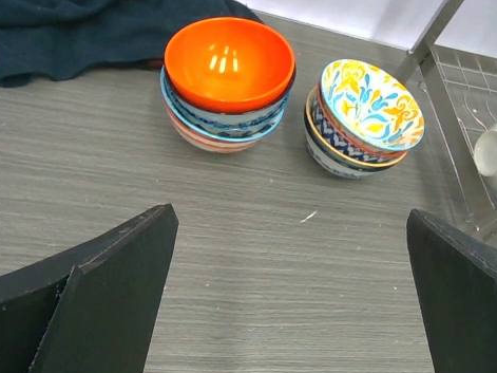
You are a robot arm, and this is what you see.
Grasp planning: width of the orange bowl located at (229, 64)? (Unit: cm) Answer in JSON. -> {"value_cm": 11.2}
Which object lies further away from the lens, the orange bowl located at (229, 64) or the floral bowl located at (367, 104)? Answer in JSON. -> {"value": "floral bowl"}
